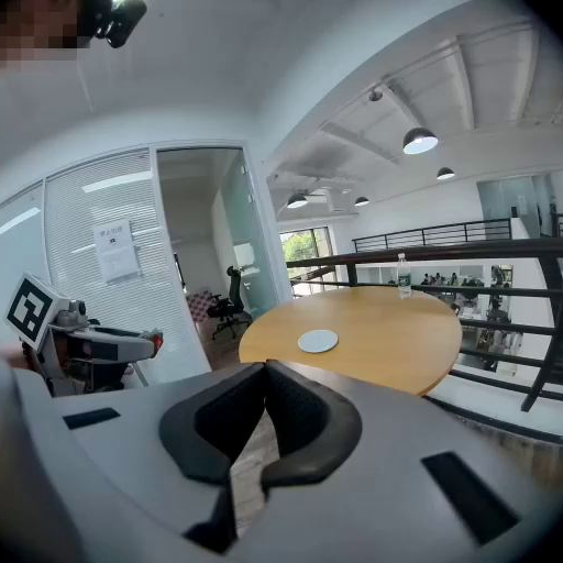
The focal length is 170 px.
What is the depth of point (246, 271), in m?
2.320
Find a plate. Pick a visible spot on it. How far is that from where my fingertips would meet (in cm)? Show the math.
Where the fingertips would meet: at (258, 355), depth ~ 10.7 cm
Plate: at (318, 341), depth ~ 60.6 cm
Ahead = object depth - fingertip depth = 60.6 - 10.7 = 49.9 cm
Right of the fingertips ~ 19.9 cm
Down from the fingertips ~ 19.5 cm
Distance = sqrt(ahead**2 + right**2 + down**2) = sqrt(49.9**2 + 19.9**2 + 19.5**2) = 57.2 cm
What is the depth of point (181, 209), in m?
3.844
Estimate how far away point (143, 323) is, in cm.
117.1
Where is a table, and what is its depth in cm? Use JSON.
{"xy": [401, 335], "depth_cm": 47.7}
